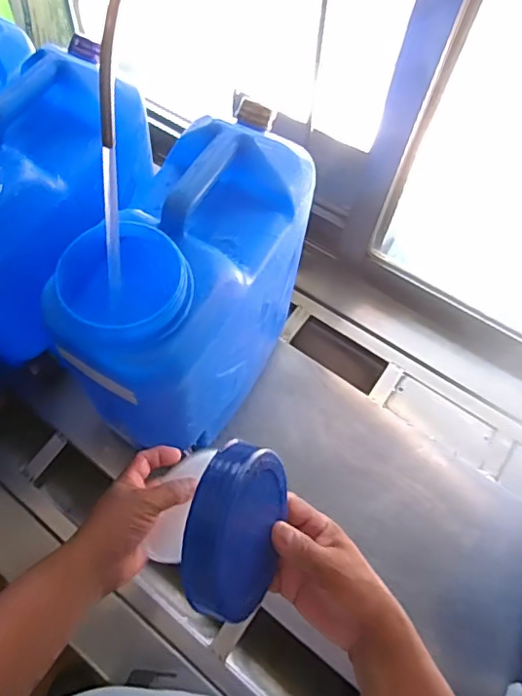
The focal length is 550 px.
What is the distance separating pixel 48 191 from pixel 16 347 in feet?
0.86

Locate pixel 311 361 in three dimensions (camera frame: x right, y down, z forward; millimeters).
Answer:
(78, 17, 904)

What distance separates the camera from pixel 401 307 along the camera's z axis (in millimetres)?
962

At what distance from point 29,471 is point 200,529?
53.5 cm

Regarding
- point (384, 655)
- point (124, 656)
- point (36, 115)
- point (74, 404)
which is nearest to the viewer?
point (384, 655)

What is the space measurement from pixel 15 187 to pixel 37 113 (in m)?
0.12

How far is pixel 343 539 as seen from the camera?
1.558 ft

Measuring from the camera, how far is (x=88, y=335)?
46.3cm

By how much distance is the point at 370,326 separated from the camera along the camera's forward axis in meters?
0.98

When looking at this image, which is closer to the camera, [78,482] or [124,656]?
[124,656]

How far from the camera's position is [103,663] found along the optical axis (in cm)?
72.9

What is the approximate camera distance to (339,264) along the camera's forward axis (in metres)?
0.97

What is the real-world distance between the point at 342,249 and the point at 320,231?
0.158ft

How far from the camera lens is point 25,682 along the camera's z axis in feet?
1.36

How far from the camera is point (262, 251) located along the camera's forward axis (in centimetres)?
56.4

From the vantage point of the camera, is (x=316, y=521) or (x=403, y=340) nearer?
(x=316, y=521)

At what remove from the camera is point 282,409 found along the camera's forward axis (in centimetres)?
87.2

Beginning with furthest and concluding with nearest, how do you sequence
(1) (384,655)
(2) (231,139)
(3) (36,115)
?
(3) (36,115), (2) (231,139), (1) (384,655)

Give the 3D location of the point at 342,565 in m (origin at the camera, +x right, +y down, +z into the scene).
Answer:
(0.060, 0.165, 0.454)

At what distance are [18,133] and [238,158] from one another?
0.833 feet

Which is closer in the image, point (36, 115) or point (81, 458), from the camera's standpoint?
point (36, 115)

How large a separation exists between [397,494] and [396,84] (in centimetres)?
55.3

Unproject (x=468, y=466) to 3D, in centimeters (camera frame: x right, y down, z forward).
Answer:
(30.1, 16.8, 86.8)
